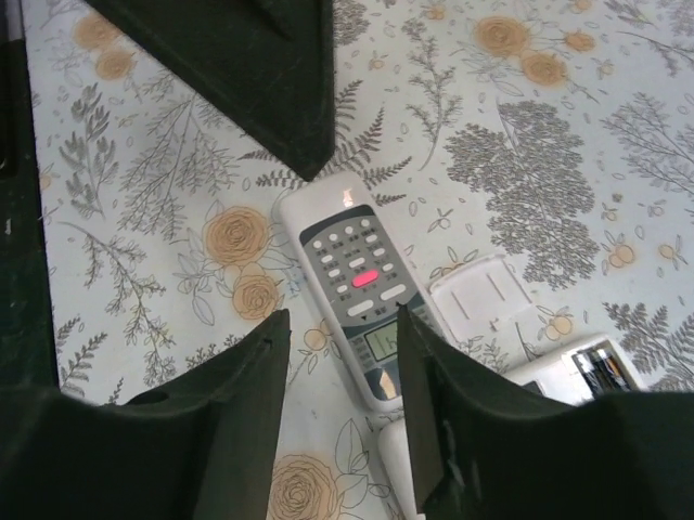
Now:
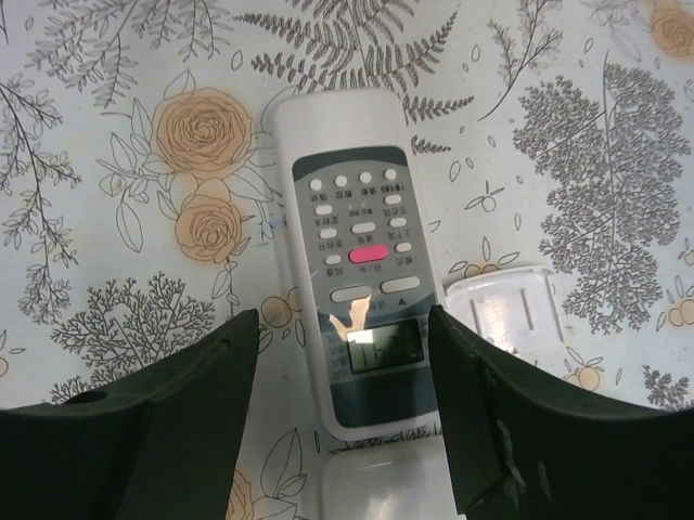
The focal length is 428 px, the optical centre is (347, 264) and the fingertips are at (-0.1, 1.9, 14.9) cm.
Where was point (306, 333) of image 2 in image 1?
[339, 346]
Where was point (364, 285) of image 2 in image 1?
[368, 299]
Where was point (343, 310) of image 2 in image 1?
[358, 320]
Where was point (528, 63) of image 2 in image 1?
[443, 122]
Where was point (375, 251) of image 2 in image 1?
[369, 275]
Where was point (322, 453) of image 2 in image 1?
[375, 431]
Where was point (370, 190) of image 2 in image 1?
[354, 237]
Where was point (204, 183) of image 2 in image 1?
[244, 268]
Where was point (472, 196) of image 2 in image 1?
[430, 221]
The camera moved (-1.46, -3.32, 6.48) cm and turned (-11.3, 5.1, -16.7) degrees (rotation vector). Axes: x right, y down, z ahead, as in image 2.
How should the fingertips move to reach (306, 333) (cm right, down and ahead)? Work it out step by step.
Same point in image 1: (339, 346)
Lens distortion: small
Corrected for the turn = (339, 346) rotated by (11.3, -5.1, 16.7) degrees = (291, 251)
Disparity in y = 251 − 333 = -82 px
Pixels from centre = 251 − 264 = -13 px
Depth = (focal length × move down − pixels from centre × move ahead) ÷ disparity = (428 × (-3.32) − (-13) × 6.48) ÷ (-82) = (-1420.96 − (-84.24)) ÷ (-82) = -1336.72 ÷ (-82) = 16.3 cm
Right of the camera = (x − centre x) × depth ÷ focal length = (306 − 347) × 16.3 ÷ 428 = -1.6 cm
Down from the camera = (y − centre y) × depth ÷ focal length = (333 − 264) × 16.3 ÷ 428 = 2.6 cm
From the fingertips = (right, down, depth) − fingertips = (-1.6, 2.6, 16.3) − (-0.1, 1.9, 14.9) = (-1.5, 0.7, 1.4) cm
Between the fingers? maybe
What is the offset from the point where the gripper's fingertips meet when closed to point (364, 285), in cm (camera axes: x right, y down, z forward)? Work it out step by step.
Same point in image 1: (368, 299)
Lens distortion: small
Corrected for the turn = (368, 299) rotated by (11.3, -5.1, 16.7) degrees = (332, 214)
Disparity in y = 214 − 285 = -71 px
Pixels from centre = 214 − 264 = -50 px
Depth = (focal length × move down − pixels from centre × move ahead) ÷ disparity = (428 × (-3.32) − (-50) × 6.48) ÷ (-71) = (-1420.96 − (-324)) ÷ (-71) = -1096.96 ÷ (-71) = 15.5 cm
Right of the camera = (x − centre x) × depth ÷ focal length = (364 − 347) × 15.5 ÷ 428 = 0.6 cm
Down from the camera = (y − centre y) × depth ÷ focal length = (285 − 264) × 15.5 ÷ 428 = 0.8 cm
From the fingertips = (right, down, depth) − fingertips = (0.6, 0.8, 15.5) − (-0.1, 1.9, 14.9) = (0.7, -1.1, 0.6) cm
Between the fingers? maybe
